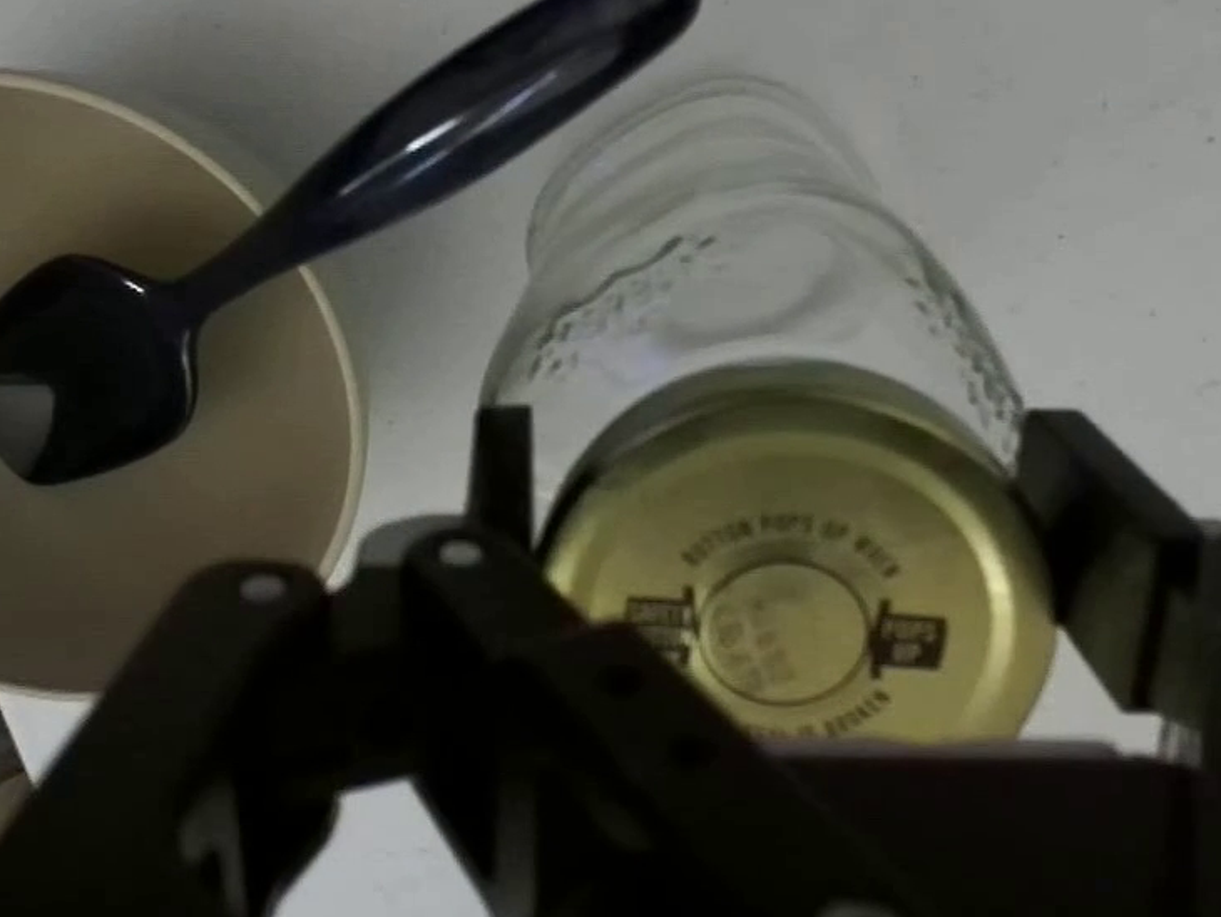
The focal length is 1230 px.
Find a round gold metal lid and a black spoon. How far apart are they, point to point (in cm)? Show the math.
Round gold metal lid: pixel (786, 519), depth ~ 14.8 cm
Black spoon: pixel (81, 343), depth ~ 29.0 cm
Difference in the image plane ~ 14.2 cm
Depth difference = 29.0 - 14.8 = 14.2 cm
Distance = sqrt(difference in the image plane**2 + depth difference**2) = sqrt(14.2**2 + 14.2**2) = 20.1 cm
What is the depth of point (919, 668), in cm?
15.0
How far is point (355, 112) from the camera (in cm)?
30.5
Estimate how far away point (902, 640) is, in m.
0.150
